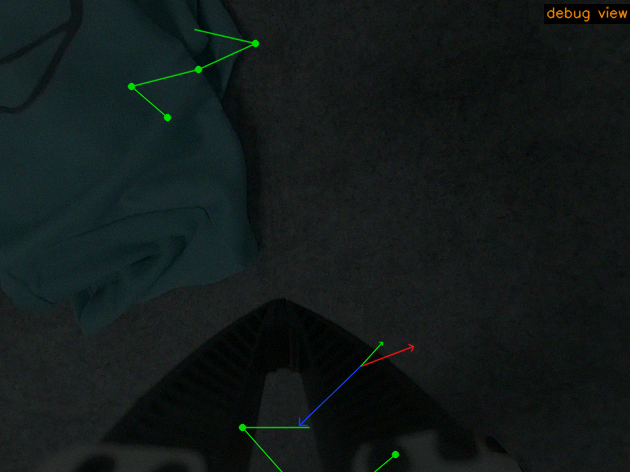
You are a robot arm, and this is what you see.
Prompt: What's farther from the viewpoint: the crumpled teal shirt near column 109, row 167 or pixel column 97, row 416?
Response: Pixel column 97, row 416

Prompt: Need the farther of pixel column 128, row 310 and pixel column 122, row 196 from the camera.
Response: Pixel column 128, row 310

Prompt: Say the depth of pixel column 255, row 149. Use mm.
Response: About 218 millimeters

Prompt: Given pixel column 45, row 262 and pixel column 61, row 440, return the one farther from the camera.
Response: Pixel column 61, row 440

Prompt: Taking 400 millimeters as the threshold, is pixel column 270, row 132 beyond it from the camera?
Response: No

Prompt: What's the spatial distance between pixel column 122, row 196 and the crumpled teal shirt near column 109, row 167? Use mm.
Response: About 13 millimeters

